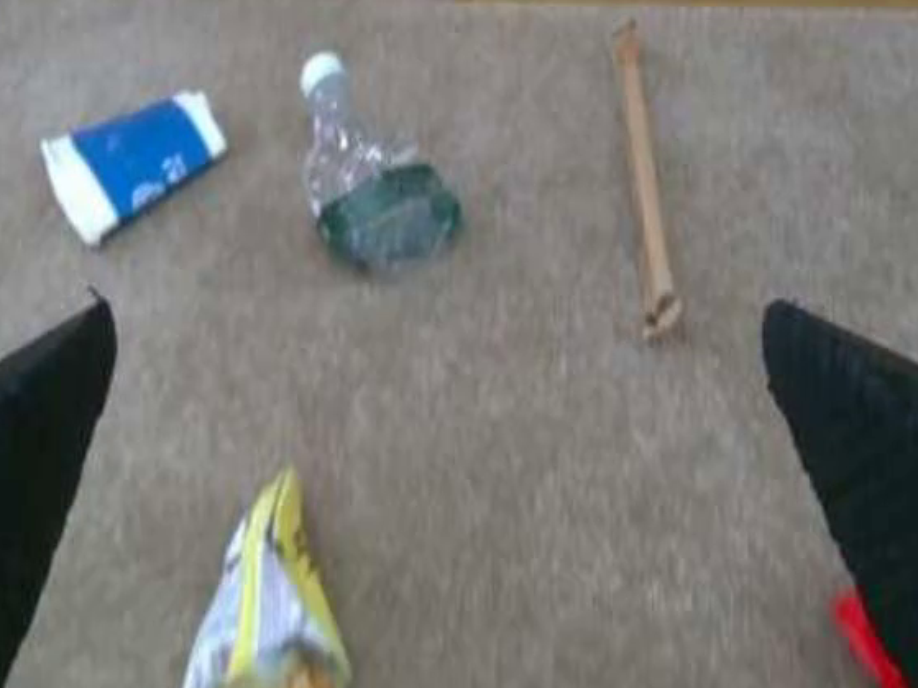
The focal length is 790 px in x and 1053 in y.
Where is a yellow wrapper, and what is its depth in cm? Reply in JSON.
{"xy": [270, 657], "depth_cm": 30.6}
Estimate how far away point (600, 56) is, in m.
0.61
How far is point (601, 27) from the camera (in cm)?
63.5
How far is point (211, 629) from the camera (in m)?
0.33
